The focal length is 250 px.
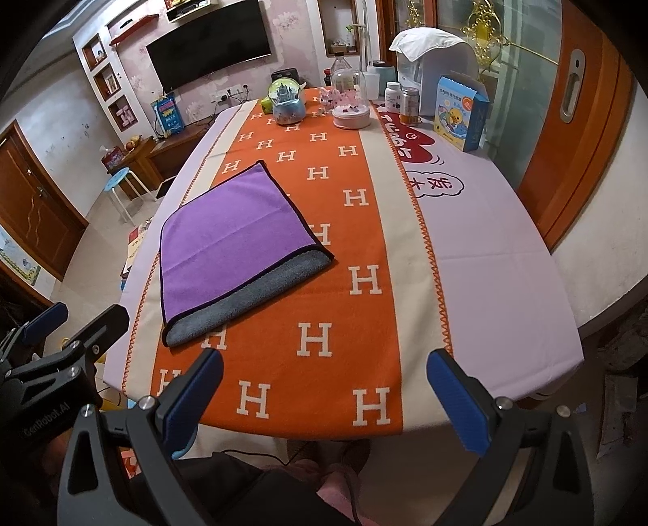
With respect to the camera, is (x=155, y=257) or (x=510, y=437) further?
(x=155, y=257)

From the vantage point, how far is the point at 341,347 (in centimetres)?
30.7

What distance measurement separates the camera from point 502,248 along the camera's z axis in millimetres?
349

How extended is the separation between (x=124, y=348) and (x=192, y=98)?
251.1 centimetres

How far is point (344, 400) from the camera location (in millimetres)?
272

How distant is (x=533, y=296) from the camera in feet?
0.975

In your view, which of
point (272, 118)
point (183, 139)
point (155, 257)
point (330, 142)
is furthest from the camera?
point (183, 139)

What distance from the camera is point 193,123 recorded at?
192.0 cm

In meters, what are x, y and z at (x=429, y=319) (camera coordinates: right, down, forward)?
(0.140, 0.055, 0.308)

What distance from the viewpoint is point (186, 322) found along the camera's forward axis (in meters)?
0.336

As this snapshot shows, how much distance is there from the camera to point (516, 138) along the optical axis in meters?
0.495

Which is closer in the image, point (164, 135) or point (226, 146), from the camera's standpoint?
point (226, 146)

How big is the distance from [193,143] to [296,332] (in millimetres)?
2295

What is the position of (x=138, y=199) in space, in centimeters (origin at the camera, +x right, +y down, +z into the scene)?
(-202.4, -85.8, 202.2)

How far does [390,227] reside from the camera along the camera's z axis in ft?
1.292

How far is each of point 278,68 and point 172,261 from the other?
7.096 feet

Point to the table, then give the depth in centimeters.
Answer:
(486, 243), 35.8 centimeters

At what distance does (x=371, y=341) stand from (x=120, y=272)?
2.118 m
